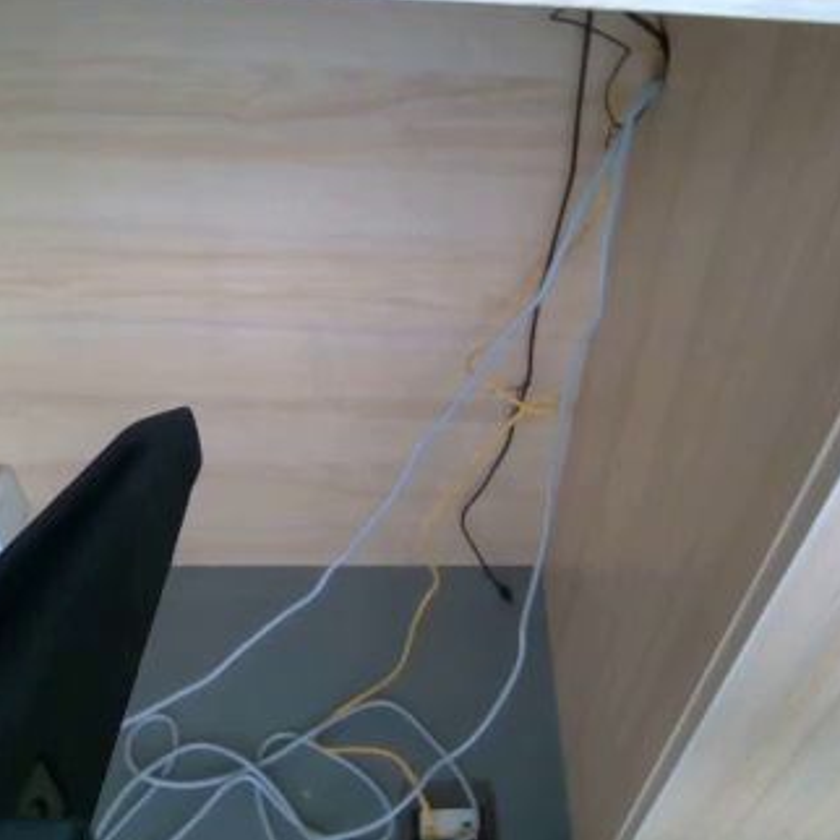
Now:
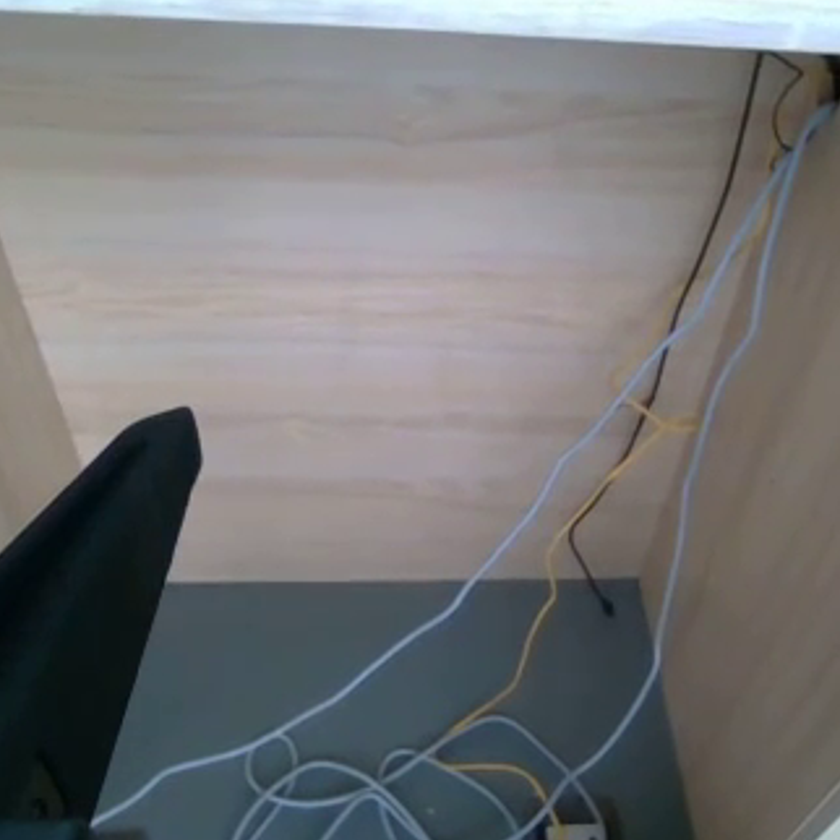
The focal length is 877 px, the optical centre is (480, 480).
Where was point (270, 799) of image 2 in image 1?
[144, 780]
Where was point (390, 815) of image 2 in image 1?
[263, 796]
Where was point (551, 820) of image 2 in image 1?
[421, 803]
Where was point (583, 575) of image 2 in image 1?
[476, 561]
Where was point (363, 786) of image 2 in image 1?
[239, 768]
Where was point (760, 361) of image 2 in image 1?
[613, 344]
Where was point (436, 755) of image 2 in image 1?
[317, 738]
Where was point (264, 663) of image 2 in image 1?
[155, 644]
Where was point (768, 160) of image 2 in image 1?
[603, 139]
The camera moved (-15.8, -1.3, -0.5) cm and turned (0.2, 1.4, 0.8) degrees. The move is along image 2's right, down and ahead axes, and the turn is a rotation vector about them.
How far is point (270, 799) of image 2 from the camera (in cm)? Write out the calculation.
Same point in image 1: (144, 780)
Lens distortion: small
Corrected for the turn = (144, 780) rotated by (-0.2, -1.4, -0.8) degrees = (123, 791)
Disparity in x = 123 − 270 = -147 px
Pixels from centre = 123 − 480 = -357 px
Depth = (focal length × move right − pixels from centre × move ahead) / disparity = (877 × (-15.8) − (-357) × (-0.5)) / (-147) = (-13856.6 − 178.5) / (-147) = -14035.1 / (-147) = 95.5 cm
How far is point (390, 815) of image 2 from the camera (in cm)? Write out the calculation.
Same point in image 1: (263, 796)
Lens distortion: small
Corrected for the turn = (263, 796) rotated by (-0.2, -1.4, -0.8) degrees = (244, 805)
Disparity in x = 244 − 390 = -146 px
Pixels from centre = 244 − 480 = -236 px
Depth = (focal length × move right − pixels from centre × move ahead) / disparity = (877 × (-15.8) − (-236) × (-0.5)) / (-146) = (-13856.6 − 118) / (-146) = -13974.6 / (-146) = 95.7 cm
